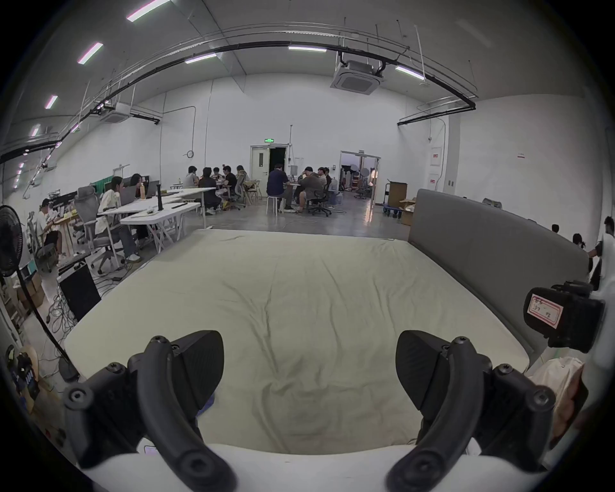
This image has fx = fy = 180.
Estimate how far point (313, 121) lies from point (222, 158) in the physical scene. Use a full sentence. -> From point (222, 158) to point (313, 121) it is 3854 millimetres.
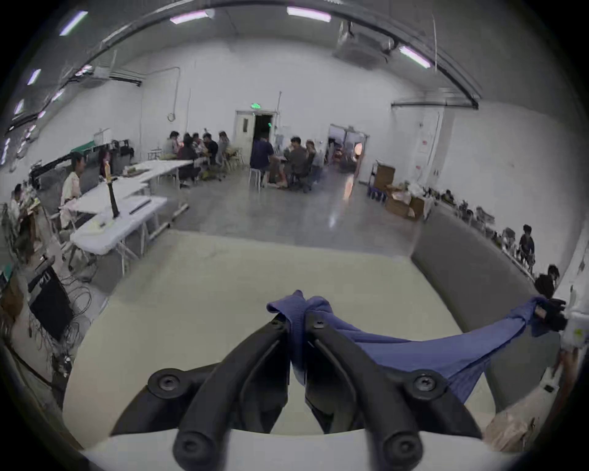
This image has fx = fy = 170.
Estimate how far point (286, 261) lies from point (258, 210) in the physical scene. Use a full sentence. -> From point (258, 210) to point (286, 261) it is 2003 millimetres.
